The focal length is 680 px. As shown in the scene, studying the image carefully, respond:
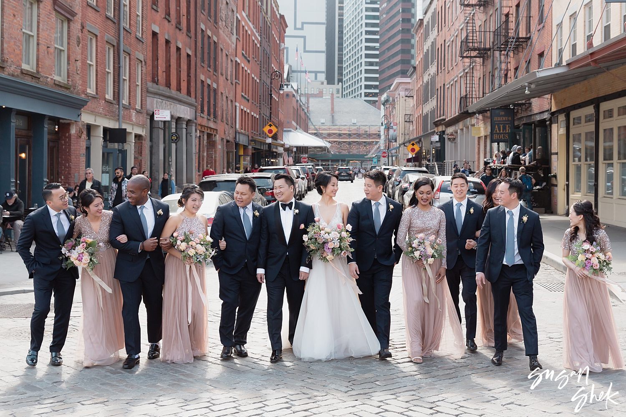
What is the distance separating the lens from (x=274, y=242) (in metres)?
6.96

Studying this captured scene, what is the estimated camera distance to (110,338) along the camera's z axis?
6711mm

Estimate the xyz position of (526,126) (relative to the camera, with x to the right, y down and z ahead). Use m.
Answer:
(9.18, -3.51, 29.17)

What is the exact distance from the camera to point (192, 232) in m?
6.75

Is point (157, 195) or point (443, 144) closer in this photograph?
point (157, 195)

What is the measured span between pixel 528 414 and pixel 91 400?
11.2ft

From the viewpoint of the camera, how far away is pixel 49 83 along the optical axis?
1909cm

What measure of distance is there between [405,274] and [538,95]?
60.7 ft

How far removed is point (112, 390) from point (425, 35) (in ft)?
223

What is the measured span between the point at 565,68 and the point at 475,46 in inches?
960

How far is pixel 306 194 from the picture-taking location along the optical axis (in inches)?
1678

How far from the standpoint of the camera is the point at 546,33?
2667cm

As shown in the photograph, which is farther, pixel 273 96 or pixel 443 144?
pixel 273 96

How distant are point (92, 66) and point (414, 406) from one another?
2103 cm

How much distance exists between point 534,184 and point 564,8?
254 inches

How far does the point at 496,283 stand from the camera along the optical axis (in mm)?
6625

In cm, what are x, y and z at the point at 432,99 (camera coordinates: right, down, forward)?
(1113, -1016, 6334)

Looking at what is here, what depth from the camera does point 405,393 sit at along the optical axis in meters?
5.64

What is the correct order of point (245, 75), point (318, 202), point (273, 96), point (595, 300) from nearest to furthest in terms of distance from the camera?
point (595, 300) → point (318, 202) → point (245, 75) → point (273, 96)

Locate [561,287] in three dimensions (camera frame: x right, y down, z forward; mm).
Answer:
(4125, 1322, 11273)

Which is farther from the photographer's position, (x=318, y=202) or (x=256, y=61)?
(x=256, y=61)

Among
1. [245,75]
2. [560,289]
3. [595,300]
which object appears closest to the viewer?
[595,300]

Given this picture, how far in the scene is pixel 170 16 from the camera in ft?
108
